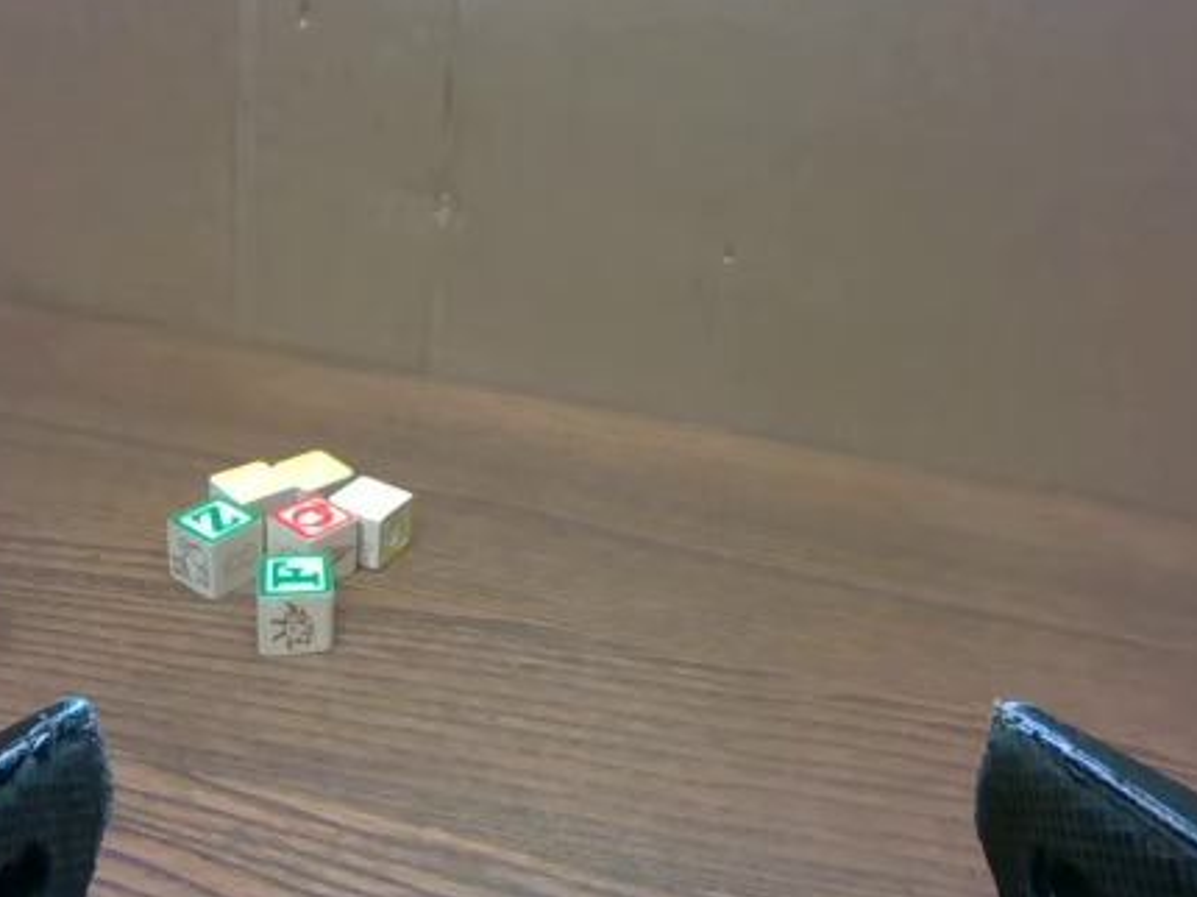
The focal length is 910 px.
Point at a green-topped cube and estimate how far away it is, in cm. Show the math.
Location: (215, 530)
Edge pixels: (215, 500), (215, 597)
Apparent size = 597 - 500 = 97 px
Actual size ≈ 4.4 cm
Depth = focal length × actual size / apparent size = 910 × 4.4 / 97 = 41.3 cm
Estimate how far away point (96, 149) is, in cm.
64.8
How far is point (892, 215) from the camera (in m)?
0.583
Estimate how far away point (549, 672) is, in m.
0.391
